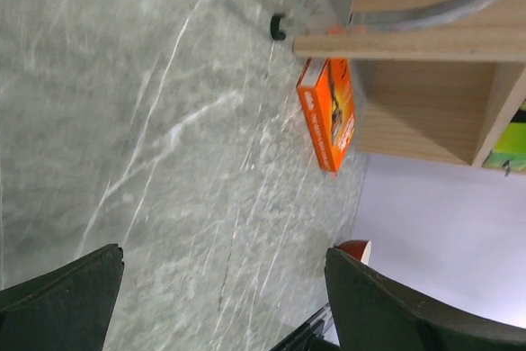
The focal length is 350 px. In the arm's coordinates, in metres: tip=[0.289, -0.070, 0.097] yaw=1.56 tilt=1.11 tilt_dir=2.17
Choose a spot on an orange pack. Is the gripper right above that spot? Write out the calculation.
Orange pack: pixel (325, 84)
Where the gripper would land: (86, 214)
Error right in the image ≈ 0.305 m
Error up in the image ≈ 0.072 m
Image right, in the arm's axes = (cos(yaw), sin(yaw)) = (cos(1.56), sin(1.56)) = (0.011, 1.000)
Image up, in the arm's axes = (-sin(yaw), cos(yaw)) = (-1.000, 0.011)
Move = error right × image right + error up × image up = 0.305 × (0.011, 1.000) + 0.072 × (-1.000, 0.011) = (-0.069, 0.306) m
New position = tip + move = (0.289, -0.070) + (-0.069, 0.306) = (0.220, 0.236) m
Distance to move = √((-0.069)² + 0.306²) = 0.314 m
Lined up (within 0.02 m)? 0.314 ≥ 0.02, so no
